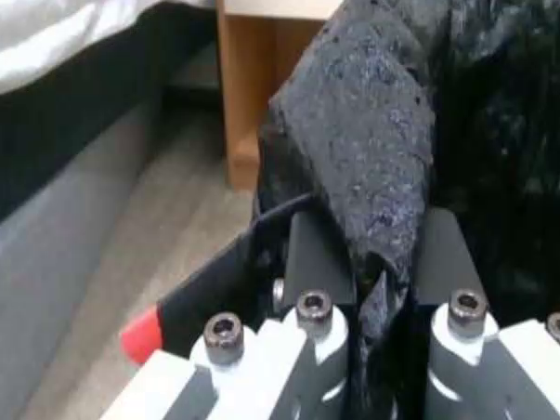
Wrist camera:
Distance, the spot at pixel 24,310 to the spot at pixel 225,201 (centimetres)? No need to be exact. 42 centimetres
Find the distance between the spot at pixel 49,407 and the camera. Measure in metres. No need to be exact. 0.61 metres
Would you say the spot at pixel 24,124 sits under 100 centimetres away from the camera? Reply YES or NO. YES
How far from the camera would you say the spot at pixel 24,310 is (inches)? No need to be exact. 23 inches
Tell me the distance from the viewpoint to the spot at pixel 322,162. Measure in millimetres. 113 millimetres
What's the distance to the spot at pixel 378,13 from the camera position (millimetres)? 135 millimetres
